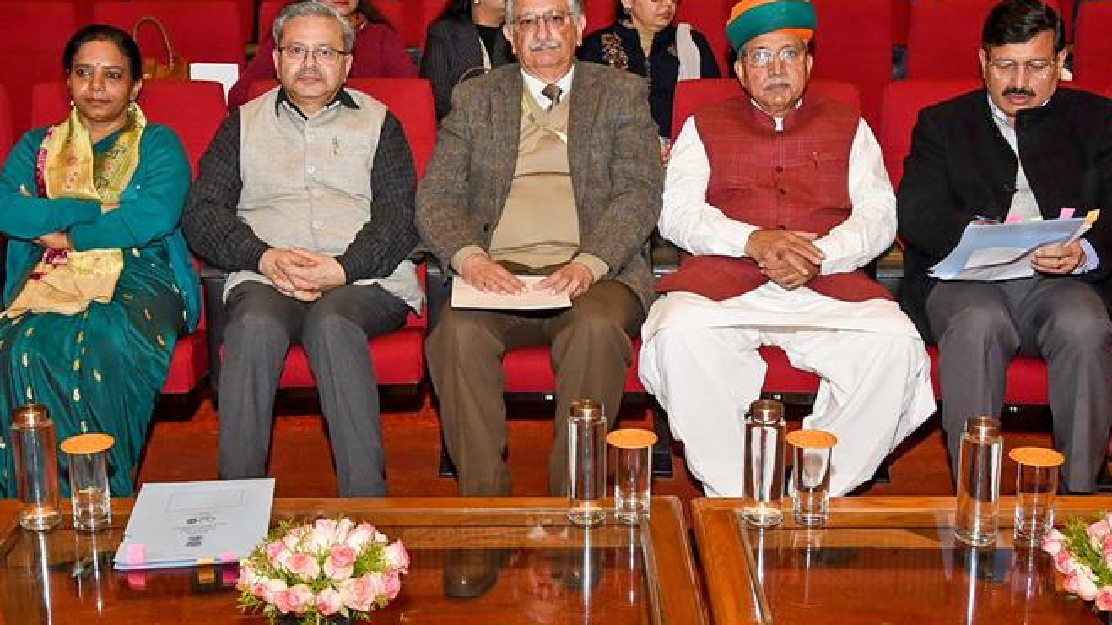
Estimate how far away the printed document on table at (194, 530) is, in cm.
211.7
